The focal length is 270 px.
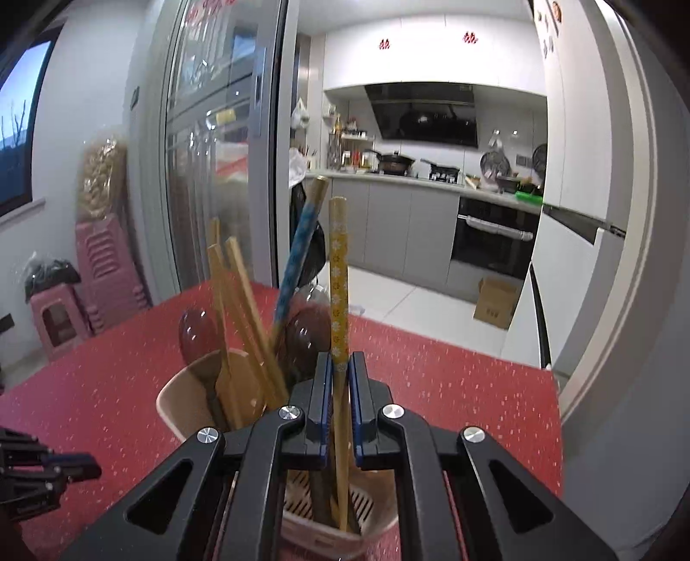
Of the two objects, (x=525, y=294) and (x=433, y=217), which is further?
(x=433, y=217)

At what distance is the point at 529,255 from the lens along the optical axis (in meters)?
1.334

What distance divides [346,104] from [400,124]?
599mm

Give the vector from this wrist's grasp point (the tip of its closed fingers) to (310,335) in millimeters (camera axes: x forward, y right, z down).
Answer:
(17, -16, -14)

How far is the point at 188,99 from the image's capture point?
577 mm

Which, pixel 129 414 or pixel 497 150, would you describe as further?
pixel 497 150

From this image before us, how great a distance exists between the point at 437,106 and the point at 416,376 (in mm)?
2130

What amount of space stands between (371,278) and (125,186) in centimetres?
180.1

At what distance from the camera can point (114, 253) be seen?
1.001 m

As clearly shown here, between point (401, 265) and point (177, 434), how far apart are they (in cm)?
192.2

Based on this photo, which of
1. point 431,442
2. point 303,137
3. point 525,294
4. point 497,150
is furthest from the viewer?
point 303,137

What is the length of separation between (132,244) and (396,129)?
7.014ft

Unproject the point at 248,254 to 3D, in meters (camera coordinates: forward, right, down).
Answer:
(0.793, -0.280, -0.127)

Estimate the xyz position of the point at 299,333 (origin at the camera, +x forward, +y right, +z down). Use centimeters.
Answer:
(14.7, -2.2, 2.2)

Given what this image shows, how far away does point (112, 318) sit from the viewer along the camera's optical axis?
103.7cm

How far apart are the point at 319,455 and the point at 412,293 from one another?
1825 millimetres

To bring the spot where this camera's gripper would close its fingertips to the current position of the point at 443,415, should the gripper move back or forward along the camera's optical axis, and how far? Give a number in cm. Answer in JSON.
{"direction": "forward", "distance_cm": 14.7}

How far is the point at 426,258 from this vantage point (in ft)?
5.838

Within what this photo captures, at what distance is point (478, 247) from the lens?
5.011ft

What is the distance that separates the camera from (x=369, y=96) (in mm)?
1716

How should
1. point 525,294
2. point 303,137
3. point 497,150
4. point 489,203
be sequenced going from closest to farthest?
point 525,294
point 489,203
point 497,150
point 303,137

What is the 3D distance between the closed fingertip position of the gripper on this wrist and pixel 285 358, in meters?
0.035

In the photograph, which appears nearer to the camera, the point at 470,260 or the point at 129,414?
the point at 129,414

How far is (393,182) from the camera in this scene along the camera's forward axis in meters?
1.717

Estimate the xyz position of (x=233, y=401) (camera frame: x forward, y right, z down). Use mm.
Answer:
(159, -70, 71)

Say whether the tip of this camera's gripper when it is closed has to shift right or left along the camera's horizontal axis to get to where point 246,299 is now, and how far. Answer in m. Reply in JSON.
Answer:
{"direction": "left", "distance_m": 0.052}

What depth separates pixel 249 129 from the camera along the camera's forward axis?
0.457m
